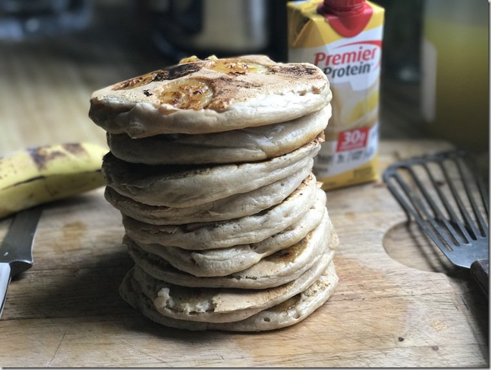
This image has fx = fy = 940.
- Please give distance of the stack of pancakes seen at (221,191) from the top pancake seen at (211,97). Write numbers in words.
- four centimetres
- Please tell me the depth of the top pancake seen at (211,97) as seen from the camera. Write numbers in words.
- forty-four centimetres
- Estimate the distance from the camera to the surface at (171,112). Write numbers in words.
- forty-three centimetres
